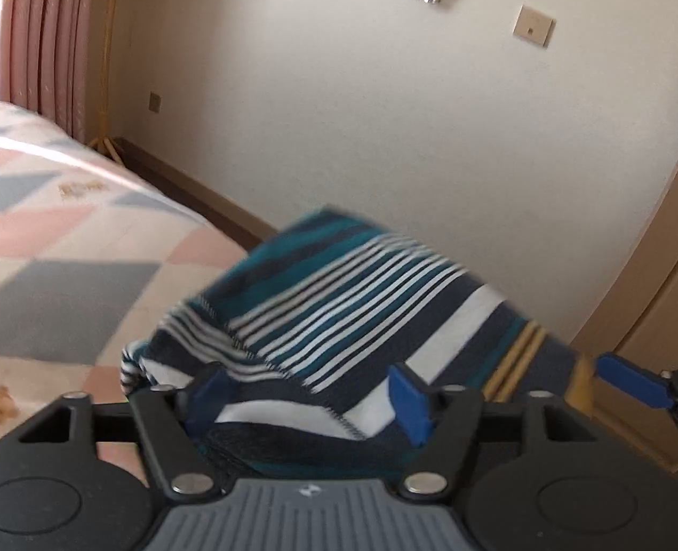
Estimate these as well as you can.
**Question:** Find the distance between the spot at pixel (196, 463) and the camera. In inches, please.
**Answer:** 2.5

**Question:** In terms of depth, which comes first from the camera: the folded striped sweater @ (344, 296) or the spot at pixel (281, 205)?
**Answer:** folded striped sweater @ (344, 296)

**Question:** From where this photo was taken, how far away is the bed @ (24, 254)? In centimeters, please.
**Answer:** 31.6

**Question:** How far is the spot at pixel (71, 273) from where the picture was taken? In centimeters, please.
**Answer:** 32.4

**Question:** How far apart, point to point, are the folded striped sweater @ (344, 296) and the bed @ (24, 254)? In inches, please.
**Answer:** 13.3

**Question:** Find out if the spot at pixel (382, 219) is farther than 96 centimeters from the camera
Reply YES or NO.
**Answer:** YES

